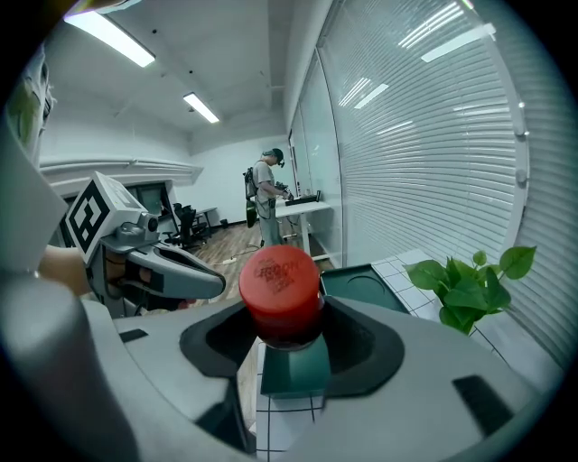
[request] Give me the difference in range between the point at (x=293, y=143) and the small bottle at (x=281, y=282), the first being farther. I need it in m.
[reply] Approximately 2.85 m
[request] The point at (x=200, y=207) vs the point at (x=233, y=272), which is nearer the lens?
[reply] The point at (x=233, y=272)
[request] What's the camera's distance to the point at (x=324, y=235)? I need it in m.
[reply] Approximately 1.92 m
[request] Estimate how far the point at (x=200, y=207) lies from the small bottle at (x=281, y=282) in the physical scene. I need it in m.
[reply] Approximately 4.86 m
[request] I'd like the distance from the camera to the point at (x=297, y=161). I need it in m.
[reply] Approximately 2.90 m
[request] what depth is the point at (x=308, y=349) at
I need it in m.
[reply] Approximately 0.22 m
